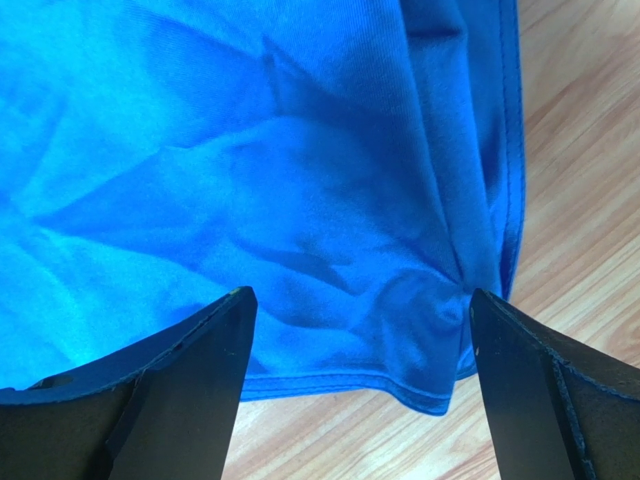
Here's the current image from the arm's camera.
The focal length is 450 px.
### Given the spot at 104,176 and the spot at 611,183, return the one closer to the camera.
spot at 611,183

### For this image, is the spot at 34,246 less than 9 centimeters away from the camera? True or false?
false

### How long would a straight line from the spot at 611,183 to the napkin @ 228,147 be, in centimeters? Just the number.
14.5

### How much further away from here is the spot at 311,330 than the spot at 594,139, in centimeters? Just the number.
3.0

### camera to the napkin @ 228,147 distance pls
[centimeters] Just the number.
17.8

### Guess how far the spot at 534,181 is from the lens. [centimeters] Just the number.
16.0

